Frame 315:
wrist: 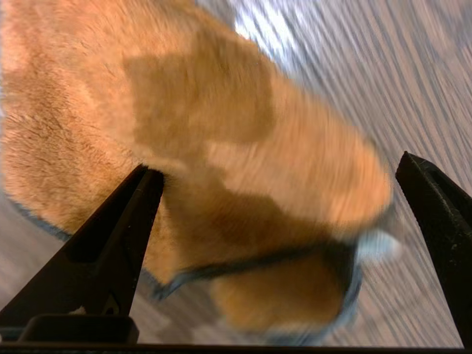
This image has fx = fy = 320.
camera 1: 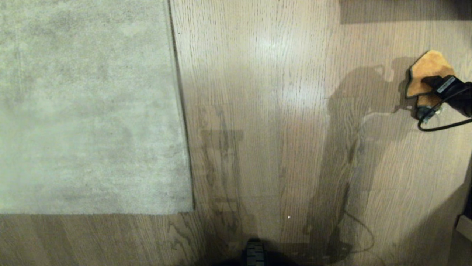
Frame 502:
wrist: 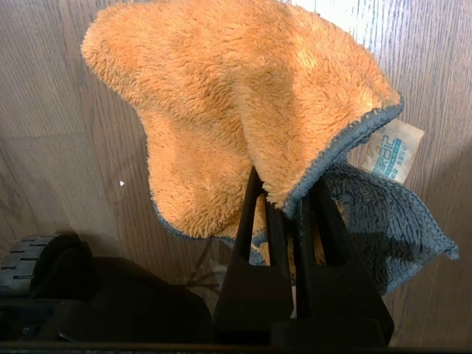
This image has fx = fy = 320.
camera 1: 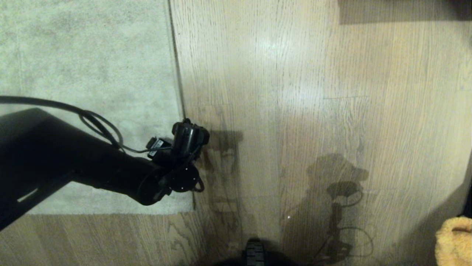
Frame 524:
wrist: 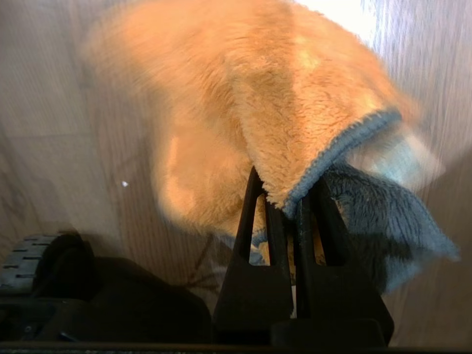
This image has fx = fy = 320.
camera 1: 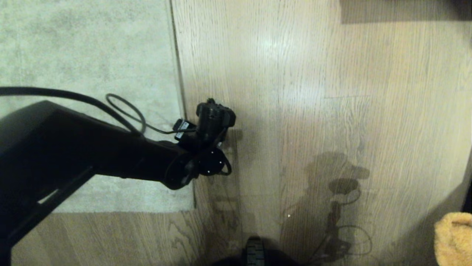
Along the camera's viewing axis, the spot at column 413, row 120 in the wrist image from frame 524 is 42.8cm out.
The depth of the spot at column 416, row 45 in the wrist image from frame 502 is 39.1cm.
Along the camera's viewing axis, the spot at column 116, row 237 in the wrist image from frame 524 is 53.1cm out.
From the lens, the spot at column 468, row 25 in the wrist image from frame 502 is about 38.1cm away.
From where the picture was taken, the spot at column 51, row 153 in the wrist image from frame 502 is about 47.5cm away.
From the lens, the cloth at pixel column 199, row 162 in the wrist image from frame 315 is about 12.5cm away.
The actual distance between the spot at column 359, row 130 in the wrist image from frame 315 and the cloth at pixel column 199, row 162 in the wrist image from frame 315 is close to 7.9cm.
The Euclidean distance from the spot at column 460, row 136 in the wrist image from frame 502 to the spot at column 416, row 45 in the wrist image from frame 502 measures 15.3cm.
